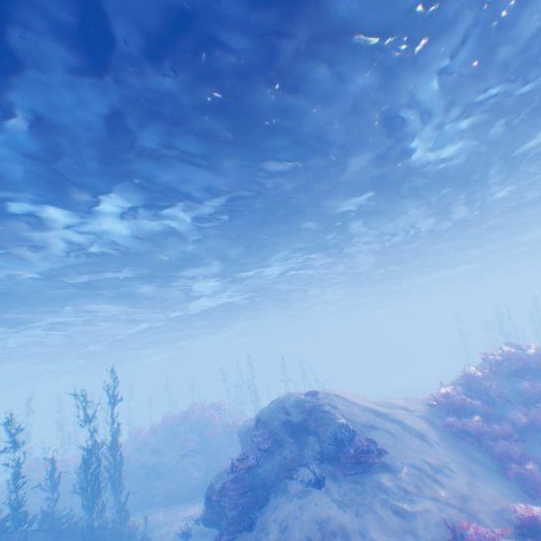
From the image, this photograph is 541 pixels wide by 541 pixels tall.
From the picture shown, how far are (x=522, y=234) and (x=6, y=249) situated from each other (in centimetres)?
3811

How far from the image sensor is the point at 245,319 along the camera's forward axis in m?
40.2

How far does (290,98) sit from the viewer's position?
29.7 ft

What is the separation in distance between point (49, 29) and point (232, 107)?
419cm

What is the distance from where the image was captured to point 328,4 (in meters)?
6.98

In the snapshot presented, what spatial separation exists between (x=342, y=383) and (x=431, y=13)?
241ft

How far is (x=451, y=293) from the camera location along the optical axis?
6257 cm

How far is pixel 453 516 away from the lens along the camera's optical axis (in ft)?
26.1

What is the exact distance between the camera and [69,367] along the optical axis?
4583cm

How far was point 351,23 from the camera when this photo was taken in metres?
7.49

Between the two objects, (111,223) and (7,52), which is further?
(111,223)

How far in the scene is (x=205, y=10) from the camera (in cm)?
651

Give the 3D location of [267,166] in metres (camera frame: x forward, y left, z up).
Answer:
(11.72, 0.14, 3.74)

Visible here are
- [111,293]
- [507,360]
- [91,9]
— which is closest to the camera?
[91,9]

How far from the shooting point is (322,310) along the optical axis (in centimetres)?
4708

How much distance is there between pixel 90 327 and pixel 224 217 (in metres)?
20.1

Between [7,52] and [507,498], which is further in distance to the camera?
[507,498]

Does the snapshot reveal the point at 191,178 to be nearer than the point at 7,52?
No

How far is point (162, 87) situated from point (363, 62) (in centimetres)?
513

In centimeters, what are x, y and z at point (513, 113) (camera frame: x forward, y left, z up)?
(1213, -884, 572)

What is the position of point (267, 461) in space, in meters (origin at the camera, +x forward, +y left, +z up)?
(10.58, 0.13, -6.50)

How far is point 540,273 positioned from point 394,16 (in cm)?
7437

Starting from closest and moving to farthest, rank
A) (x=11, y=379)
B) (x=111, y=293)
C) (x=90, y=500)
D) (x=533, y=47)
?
(x=533, y=47) < (x=90, y=500) < (x=111, y=293) < (x=11, y=379)
